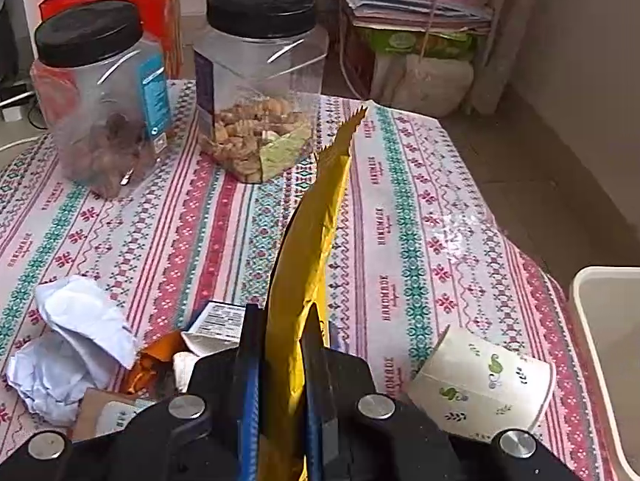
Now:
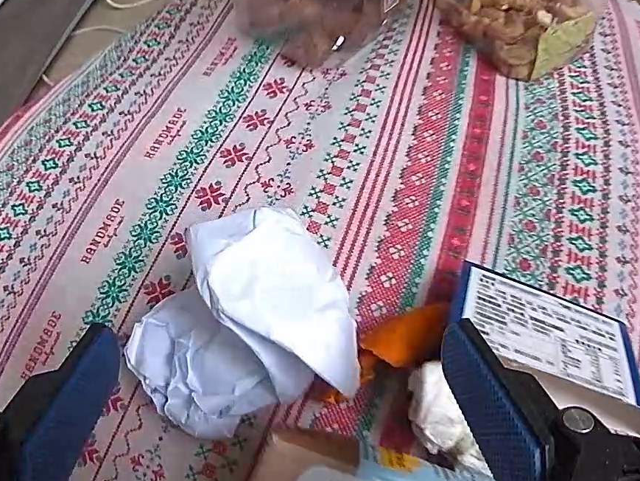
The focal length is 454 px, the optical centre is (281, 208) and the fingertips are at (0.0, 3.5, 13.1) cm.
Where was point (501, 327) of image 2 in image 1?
[220, 326]
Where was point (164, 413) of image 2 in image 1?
[33, 410]
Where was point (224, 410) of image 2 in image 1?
[66, 397]
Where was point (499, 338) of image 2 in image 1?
[218, 332]
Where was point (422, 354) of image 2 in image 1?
[175, 350]
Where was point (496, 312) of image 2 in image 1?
[219, 320]
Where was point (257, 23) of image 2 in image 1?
[75, 171]
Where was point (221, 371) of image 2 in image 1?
[62, 373]
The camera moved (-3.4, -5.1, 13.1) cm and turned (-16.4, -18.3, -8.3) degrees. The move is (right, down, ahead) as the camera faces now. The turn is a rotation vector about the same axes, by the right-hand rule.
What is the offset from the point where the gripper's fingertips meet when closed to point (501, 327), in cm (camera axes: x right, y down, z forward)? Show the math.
Same point in image 1: (220, 326)
Lens distortion: too large to triangulate
Depth by eye ≈ 15.2 cm
Right of the camera ≈ 8.2 cm
Down from the camera ≈ 4.5 cm
From the fingertips = (right, down, depth) - fingertips = (8.2, 4.5, 15.2) - (0.0, 3.5, 13.1) = (8.2, 1.0, 2.1) cm
Between the fingers? no
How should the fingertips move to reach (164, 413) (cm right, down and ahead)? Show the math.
Same point in image 1: (33, 410)
Lens distortion: too large to triangulate
Depth by eye ≈ 16.8 cm
Right of the camera ≈ -4.8 cm
Down from the camera ≈ 8.4 cm
From the fingertips = (right, down, depth) - fingertips = (-4.8, 8.4, 16.8) - (0.0, 3.5, 13.1) = (-4.8, 4.9, 3.7) cm
Between the fingers? no
